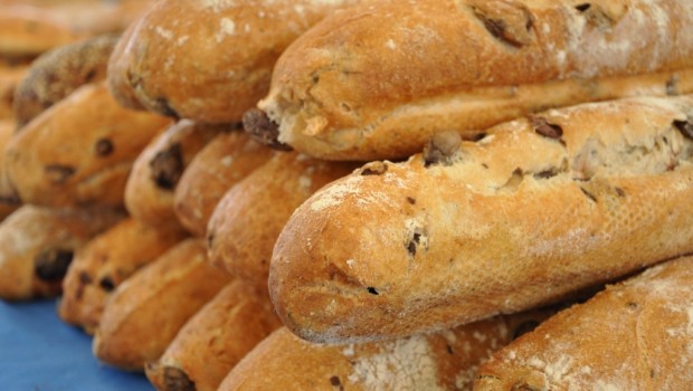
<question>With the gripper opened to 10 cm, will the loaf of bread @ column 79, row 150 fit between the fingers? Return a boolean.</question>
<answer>true</answer>
